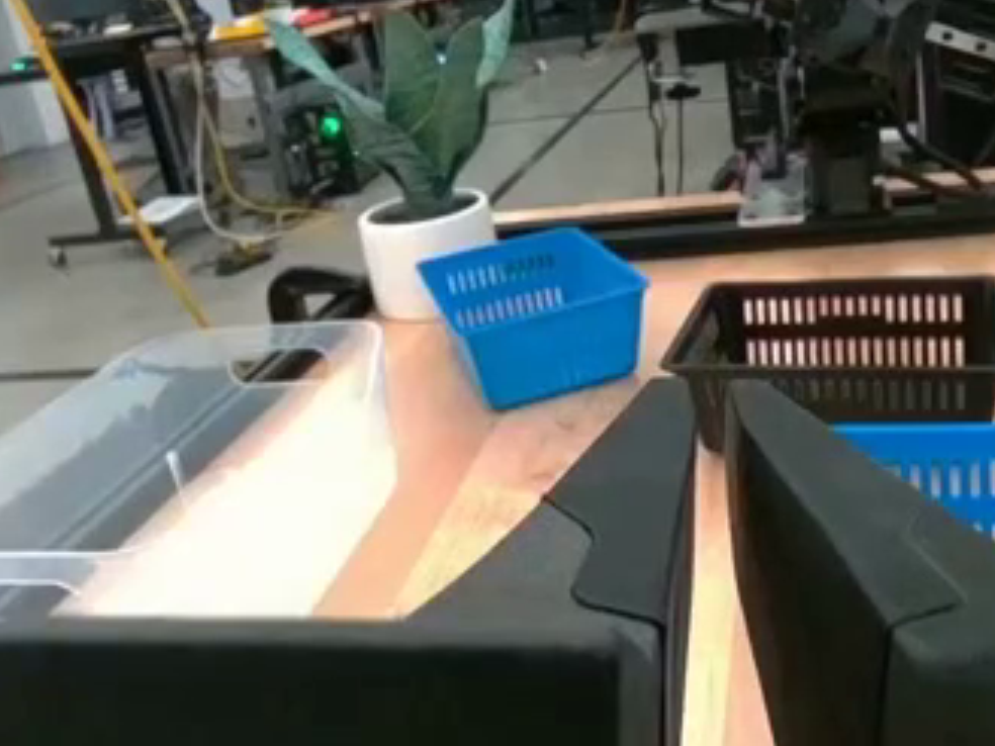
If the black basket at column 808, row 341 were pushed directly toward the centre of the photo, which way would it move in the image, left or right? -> left
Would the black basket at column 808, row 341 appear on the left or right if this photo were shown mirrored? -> left
